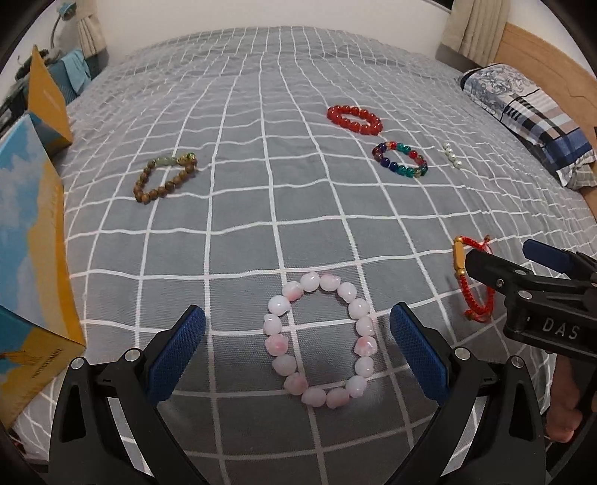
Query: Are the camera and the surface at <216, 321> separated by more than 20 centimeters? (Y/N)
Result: N.
